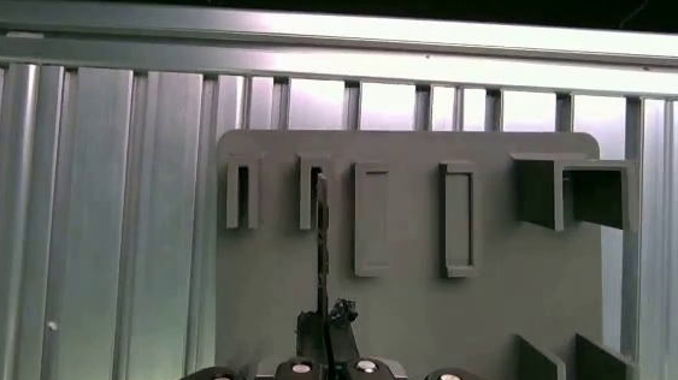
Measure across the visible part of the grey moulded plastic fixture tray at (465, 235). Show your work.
True span: about 20.6 cm
Opposite edges: (216, 263), (599, 272)
Apparent span = sqrt((599 - 216)^2 + (272 - 263)^2) = 383 px
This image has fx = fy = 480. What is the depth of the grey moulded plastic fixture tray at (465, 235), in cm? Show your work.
Depth = focal length * true span / apparent span = 480 * 20.6 / 383 = 25.8 cm
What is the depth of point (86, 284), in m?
0.26
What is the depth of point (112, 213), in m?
0.26
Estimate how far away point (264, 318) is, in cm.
25.5
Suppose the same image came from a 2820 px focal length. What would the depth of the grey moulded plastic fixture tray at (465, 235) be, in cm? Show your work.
Depth = focal length * true span / apparent span = 2820 * 20.6 / 383 = 151.7 cm
